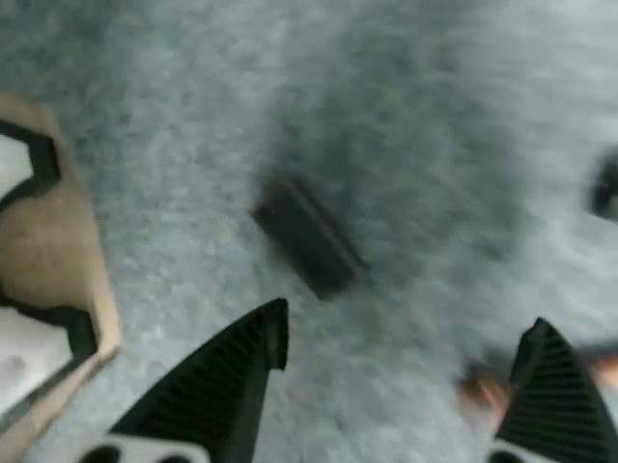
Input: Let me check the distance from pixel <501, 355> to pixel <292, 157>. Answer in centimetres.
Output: 9 cm
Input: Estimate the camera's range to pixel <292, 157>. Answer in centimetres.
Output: 14 cm
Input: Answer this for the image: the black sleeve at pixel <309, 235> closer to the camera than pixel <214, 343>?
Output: no
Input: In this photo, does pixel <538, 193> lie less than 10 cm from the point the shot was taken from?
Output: no
